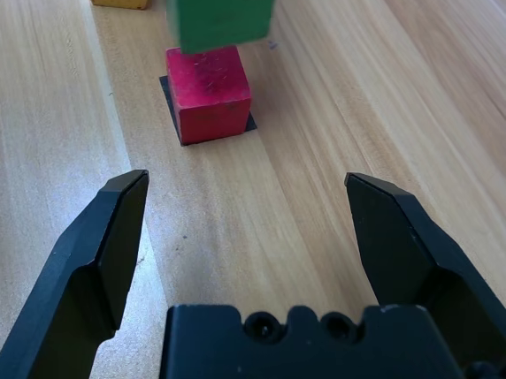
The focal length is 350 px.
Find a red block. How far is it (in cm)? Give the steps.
Position in the image: (210, 91)
Opposite edges: (171, 98), (248, 85)
Apparent span = sqrt((248 - 171)^2 + (98 - 85)^2) = 78 px
Actual span ≈ 4.1 cm
Distance = focal length * actual span / apparent span = 350 * 4.1 / 78 = 18.4 cm
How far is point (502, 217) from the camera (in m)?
0.20
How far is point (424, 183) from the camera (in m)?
0.21
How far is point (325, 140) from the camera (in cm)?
21.8
